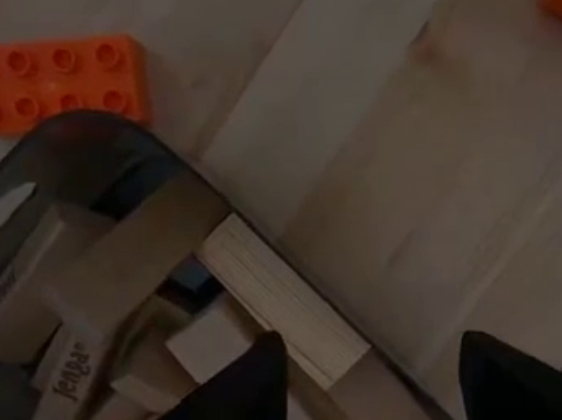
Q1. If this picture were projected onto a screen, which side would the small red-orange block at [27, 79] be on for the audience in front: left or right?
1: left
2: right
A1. 1

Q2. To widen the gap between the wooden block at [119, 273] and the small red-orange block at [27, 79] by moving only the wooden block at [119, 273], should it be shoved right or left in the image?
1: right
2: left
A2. 1

